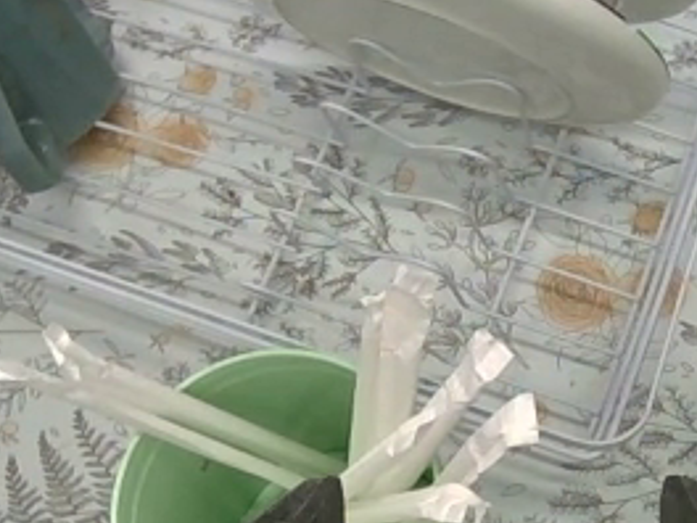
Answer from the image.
Comparing point <170, 276> and point <365, 400>, the more distant object is point <170, 276>.
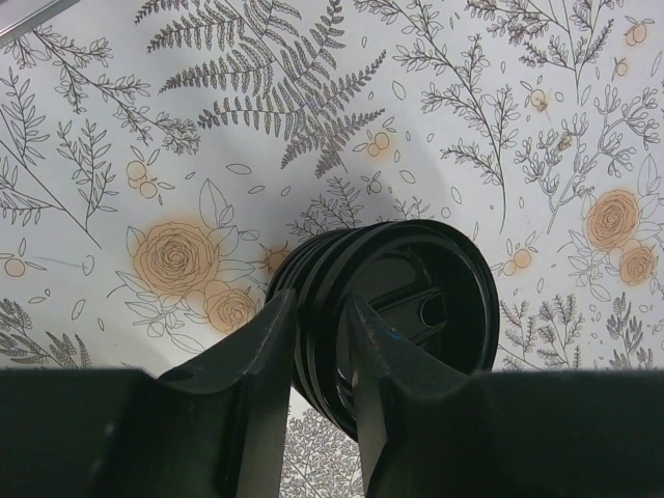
Comparing point <615, 23> and point <51, 374>, the more distant object is point <615, 23>.
